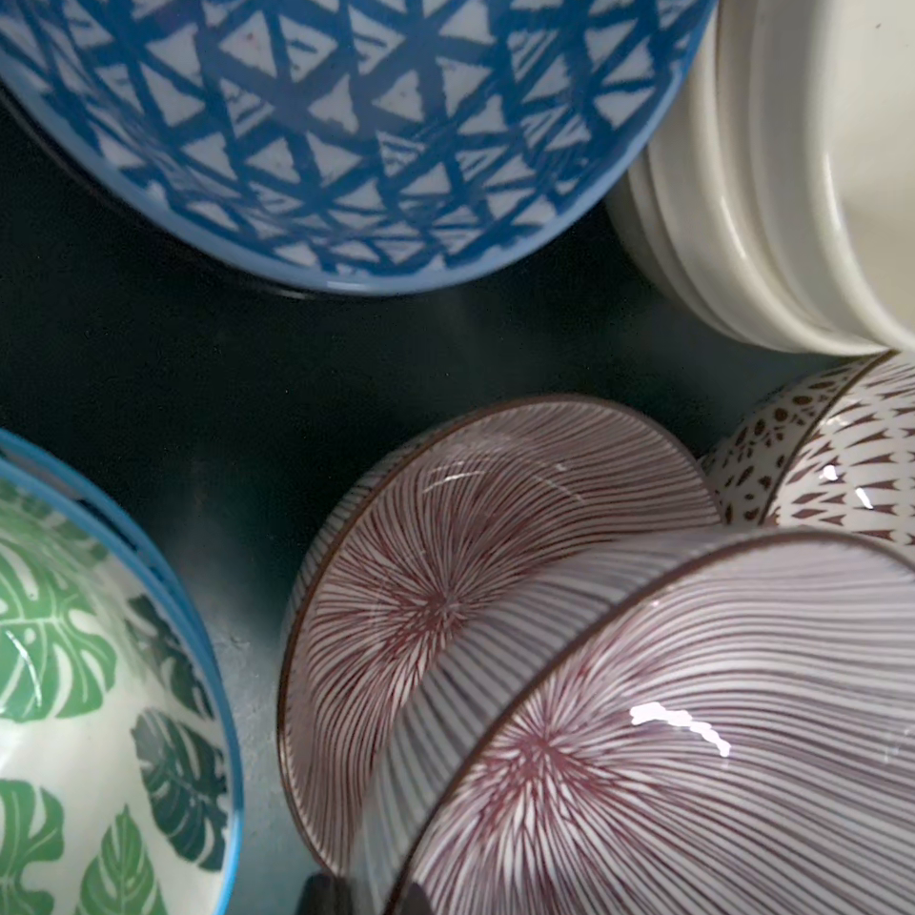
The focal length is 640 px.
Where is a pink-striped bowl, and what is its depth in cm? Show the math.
Pixel: (545, 477)
Edges: (277, 744), (632, 412)
Apparent span = sqrt((632 - 277)^2 + (744 - 412)^2) = 486 px
Actual span ≈ 9.5 cm
Depth = focal length * actual span / apparent span = 640 * 9.5 / 486 = 12.5 cm
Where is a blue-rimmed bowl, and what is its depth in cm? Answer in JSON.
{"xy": [355, 144], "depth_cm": 13.0}
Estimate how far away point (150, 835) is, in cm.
12.4
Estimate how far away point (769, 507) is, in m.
0.154
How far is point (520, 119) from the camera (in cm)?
11.5
